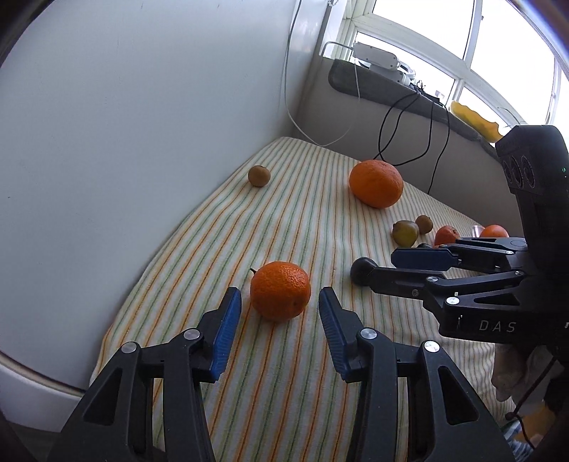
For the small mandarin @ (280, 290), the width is 3.6 cm.
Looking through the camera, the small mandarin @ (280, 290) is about 11.6 cm away.
